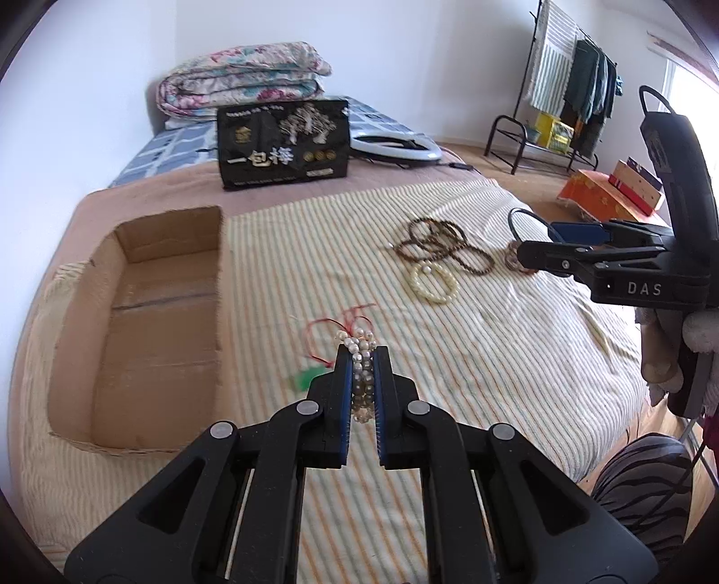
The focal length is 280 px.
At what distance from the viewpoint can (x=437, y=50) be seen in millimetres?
1317

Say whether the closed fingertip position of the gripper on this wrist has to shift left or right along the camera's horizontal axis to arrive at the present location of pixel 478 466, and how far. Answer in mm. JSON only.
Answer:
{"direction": "right", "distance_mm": 32}

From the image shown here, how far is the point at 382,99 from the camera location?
4.980 ft

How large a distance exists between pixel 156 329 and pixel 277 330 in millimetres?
132

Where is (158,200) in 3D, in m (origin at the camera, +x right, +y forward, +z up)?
(-0.376, 0.399, 0.154)

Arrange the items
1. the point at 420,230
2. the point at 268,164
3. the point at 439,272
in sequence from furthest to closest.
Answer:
the point at 268,164
the point at 420,230
the point at 439,272

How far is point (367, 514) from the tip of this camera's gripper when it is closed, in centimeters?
13.4

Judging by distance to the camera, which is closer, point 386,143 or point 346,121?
point 346,121

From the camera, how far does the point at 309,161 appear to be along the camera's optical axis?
44.6 cm

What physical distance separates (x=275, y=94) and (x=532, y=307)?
1.180m

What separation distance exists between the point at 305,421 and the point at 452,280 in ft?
0.933

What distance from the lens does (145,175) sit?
1.669 feet

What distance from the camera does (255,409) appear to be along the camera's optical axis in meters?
0.196

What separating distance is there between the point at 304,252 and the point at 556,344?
33.1cm

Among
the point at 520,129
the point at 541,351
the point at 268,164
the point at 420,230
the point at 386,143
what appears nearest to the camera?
the point at 541,351

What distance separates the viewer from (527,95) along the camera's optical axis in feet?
4.368

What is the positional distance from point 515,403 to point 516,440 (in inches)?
8.17

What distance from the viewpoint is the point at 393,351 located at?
0.816 ft

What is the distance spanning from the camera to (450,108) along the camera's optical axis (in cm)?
169.1

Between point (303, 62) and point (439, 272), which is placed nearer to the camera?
point (439, 272)

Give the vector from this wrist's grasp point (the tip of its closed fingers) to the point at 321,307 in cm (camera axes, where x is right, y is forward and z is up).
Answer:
(-3.9, 14.4, 1.0)

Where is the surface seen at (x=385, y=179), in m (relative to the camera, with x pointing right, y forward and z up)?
(0.049, 0.506, 0.200)

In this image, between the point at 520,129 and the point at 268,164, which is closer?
the point at 268,164

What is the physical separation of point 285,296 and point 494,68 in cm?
233.2

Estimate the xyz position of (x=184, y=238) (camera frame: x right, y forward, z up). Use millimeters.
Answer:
(-216, 287, 54)

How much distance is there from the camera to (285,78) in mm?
884

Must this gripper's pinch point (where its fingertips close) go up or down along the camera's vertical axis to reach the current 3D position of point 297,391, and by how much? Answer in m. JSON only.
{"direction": "down", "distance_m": 0.055}
